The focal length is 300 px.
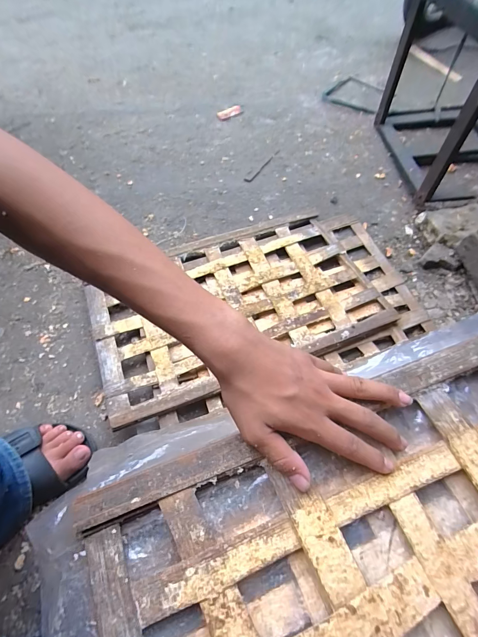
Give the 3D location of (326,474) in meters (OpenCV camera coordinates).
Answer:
(0.077, 0.137, 0.265)

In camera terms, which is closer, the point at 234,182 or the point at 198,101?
the point at 234,182

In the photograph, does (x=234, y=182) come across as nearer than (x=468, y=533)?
No

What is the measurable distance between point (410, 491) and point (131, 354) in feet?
1.440

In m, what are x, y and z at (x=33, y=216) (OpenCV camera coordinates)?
(-0.138, -0.068, 0.202)

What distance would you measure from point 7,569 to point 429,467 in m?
0.537

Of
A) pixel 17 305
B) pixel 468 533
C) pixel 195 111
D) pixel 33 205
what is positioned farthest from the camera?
pixel 195 111

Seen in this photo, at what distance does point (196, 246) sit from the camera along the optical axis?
66.2 cm

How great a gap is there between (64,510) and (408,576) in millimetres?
274

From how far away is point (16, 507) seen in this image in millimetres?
404

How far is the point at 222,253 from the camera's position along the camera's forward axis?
665mm

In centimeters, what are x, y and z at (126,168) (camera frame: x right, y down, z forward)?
(-30.2, -40.3, 81.1)

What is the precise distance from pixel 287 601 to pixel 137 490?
0.140 m

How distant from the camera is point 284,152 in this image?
859 mm

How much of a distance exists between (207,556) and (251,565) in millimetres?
33

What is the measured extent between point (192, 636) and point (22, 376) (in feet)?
1.598

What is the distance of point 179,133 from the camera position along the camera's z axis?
0.875 metres

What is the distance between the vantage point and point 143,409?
0.468m

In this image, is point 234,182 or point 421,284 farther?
point 234,182

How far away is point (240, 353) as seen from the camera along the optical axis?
240mm

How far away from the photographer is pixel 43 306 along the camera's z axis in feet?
1.981

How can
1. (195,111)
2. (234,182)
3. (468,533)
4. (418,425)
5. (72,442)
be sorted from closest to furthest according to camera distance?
1. (468,533)
2. (418,425)
3. (72,442)
4. (234,182)
5. (195,111)

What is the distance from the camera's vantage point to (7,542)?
1.362 feet
